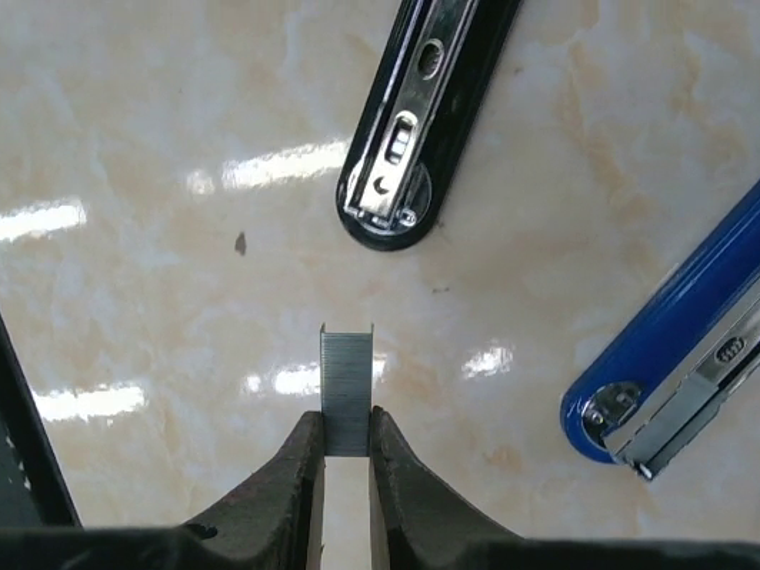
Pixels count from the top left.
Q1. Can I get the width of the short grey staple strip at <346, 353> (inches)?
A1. 0.5 inches.

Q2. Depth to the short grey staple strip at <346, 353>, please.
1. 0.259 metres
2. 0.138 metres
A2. 2.

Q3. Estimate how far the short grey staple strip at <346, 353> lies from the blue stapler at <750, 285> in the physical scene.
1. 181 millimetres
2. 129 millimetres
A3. 2.

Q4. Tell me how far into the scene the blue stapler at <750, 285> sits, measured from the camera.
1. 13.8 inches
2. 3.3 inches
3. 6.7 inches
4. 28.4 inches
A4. 3.

